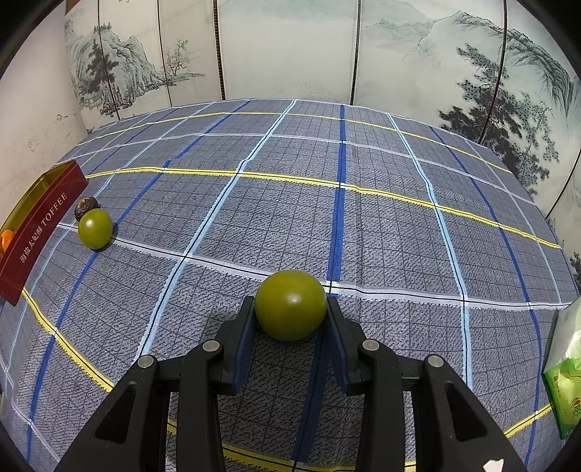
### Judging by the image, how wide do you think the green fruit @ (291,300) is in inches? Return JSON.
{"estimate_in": 1.3}

